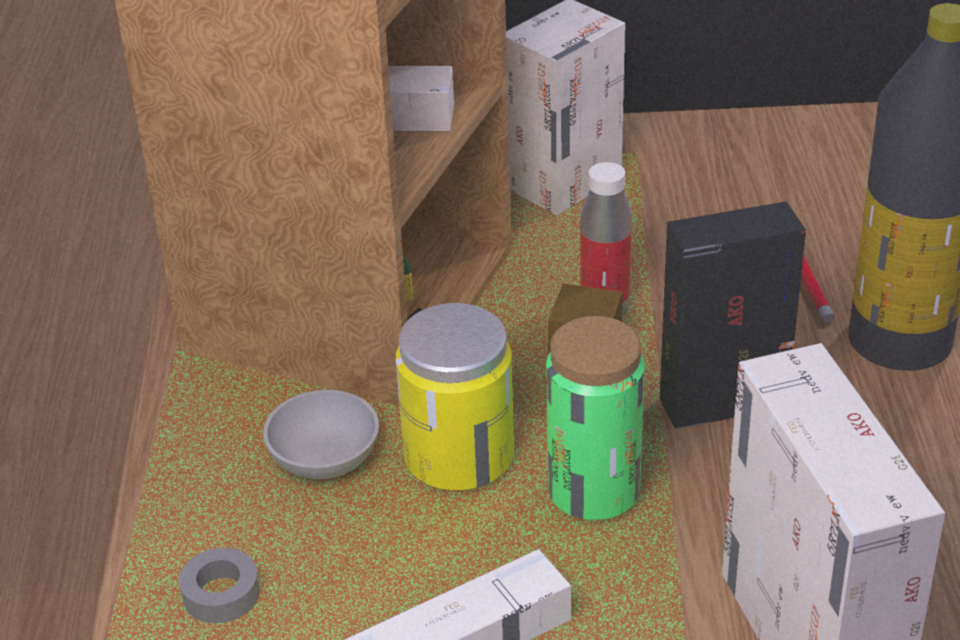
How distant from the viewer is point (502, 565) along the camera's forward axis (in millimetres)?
1286

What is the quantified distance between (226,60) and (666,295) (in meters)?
0.382

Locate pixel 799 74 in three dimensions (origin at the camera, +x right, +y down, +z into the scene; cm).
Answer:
(33.8, -25.9, 182.8)

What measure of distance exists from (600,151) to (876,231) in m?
0.338

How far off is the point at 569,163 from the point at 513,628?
0.541 m

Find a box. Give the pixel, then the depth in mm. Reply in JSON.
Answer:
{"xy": [823, 509], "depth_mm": 1055}

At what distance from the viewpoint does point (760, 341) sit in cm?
135.7

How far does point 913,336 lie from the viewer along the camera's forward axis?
142.0 centimetres

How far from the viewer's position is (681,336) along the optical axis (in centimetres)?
133.4

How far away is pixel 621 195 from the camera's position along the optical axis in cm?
144.1

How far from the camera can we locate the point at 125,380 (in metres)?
2.637

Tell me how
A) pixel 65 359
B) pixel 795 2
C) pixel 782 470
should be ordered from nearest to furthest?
1. pixel 782 470
2. pixel 795 2
3. pixel 65 359

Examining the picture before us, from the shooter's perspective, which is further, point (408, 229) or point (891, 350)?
point (408, 229)

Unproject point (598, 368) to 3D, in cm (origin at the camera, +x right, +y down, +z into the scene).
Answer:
(8.4, 3.4, 122.6)

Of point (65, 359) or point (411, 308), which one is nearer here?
point (411, 308)

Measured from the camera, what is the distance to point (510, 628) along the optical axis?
3.965 feet

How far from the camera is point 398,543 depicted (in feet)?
4.288

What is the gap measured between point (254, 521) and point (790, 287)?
450 millimetres
